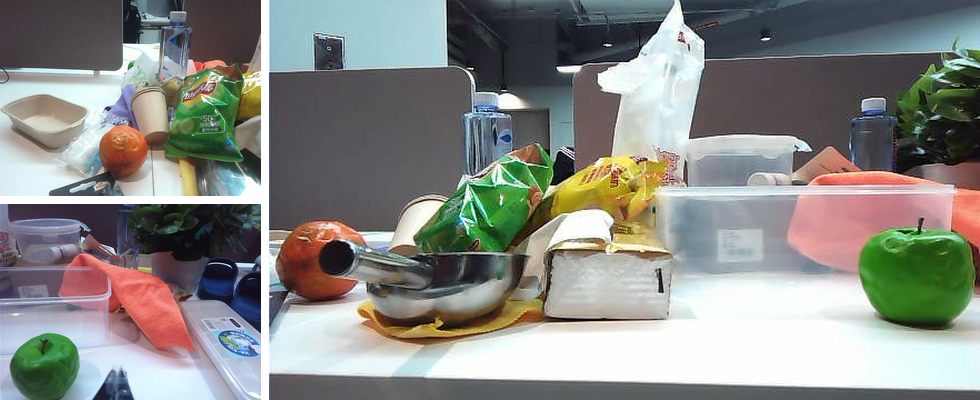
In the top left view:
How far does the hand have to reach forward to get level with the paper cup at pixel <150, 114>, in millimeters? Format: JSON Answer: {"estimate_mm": 271}
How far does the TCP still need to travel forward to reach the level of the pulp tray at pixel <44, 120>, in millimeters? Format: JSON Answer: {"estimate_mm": 341}
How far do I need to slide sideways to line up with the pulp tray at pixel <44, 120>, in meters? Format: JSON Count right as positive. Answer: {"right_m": -0.197}
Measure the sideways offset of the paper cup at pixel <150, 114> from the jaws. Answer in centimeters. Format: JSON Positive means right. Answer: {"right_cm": 3.8}
